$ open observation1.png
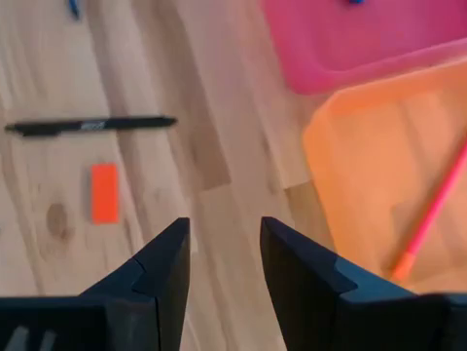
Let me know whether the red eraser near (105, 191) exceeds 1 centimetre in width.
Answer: Yes
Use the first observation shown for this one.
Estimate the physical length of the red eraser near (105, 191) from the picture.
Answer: 5.3 centimetres
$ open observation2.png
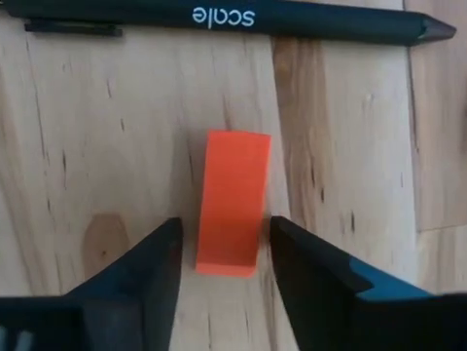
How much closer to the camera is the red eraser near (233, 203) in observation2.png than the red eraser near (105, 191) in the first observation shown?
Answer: 18.2 centimetres
